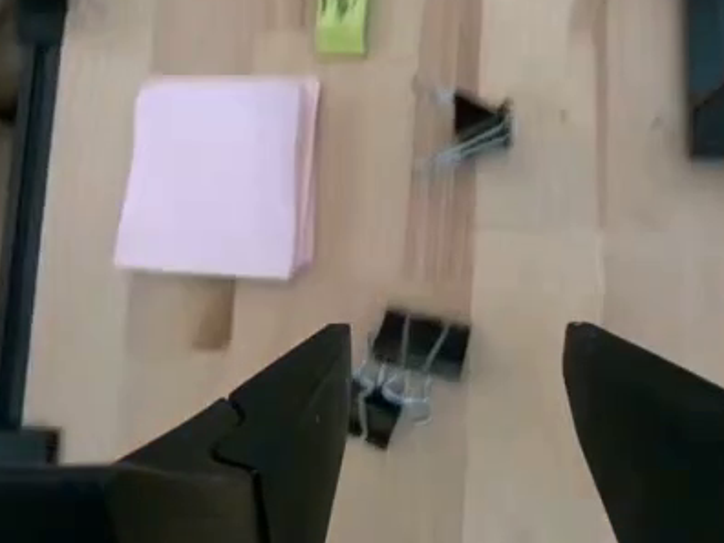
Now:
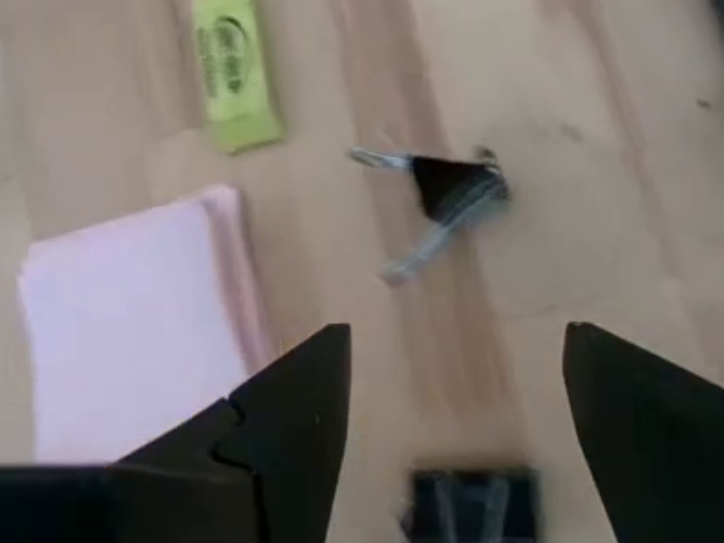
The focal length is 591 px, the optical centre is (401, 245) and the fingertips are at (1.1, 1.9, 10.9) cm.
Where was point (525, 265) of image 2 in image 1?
[505, 194]
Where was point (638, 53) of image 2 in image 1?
[625, 76]
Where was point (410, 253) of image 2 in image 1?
[431, 158]
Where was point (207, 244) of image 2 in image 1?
[294, 116]
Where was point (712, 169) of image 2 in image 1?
[648, 166]
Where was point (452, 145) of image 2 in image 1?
[482, 96]
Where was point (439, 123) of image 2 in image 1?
[477, 79]
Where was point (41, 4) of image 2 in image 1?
out of view
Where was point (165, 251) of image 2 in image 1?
[258, 113]
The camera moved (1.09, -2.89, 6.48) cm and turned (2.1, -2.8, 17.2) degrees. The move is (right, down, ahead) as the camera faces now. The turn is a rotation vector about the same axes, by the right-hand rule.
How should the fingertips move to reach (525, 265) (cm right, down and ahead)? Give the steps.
Same point in image 1: (505, 194)
Lens distortion: small
Corrected for the turn = (505, 194) rotated by (-2.1, 2.8, -17.2) degrees = (518, 182)
Shift in y = 182 - 265 = -83 px
Pixels from centre = 182 - 245 = -63 px
Depth = (focal length * move down - pixels from centre * move ahead) / shift = (591 * (-2.89) - (-63) * 6.48) / (-83) = (-1707.99 - (-408.24)) / (-83) = -1299.75 / (-83) = 15.7 cm
Right of the camera = (x - centre x) * depth / focal length = (525 - 401) * 15.7 / 591 = 3.3 cm
Down from the camera = (y - centre y) * depth / focal length = (265 - 245) * 15.7 / 591 = 0.5 cm
Offset = (right, down, depth) - fingertips = (3.3, 0.5, 15.7) - (1.1, 1.9, 10.9) = (2.2, -1.4, 4.8) cm
Between the fingers? no
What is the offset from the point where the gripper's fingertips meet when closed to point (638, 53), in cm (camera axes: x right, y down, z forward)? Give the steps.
Same point in image 1: (625, 76)
Lens distortion: small
Corrected for the turn = (625, 76) rotated by (-2.1, 2.8, -17.2) degrees = (598, 33)
Shift in x = 598 - 638 = -40 px
Pixels from centre = 598 - 401 = 197 px
Depth = (focal length * move right - pixels from centre * move ahead) / shift = (591 * 1.09 - 197 * 6.48) / (-40) = (644.19 - 1276.56) / (-40) = -632.37 / (-40) = 15.8 cm
Right of the camera = (x - centre x) * depth / focal length = (638 - 401) * 15.8 / 591 = 6.3 cm
Down from the camera = (y - centre y) * depth / focal length = (53 - 245) * 15.8 / 591 = -5.1 cm
Offset = (right, down, depth) - fingertips = (6.3, -5.1, 15.8) - (1.1, 1.9, 10.9) = (5.2, -7.0, 4.9) cm
Between the fingers? no
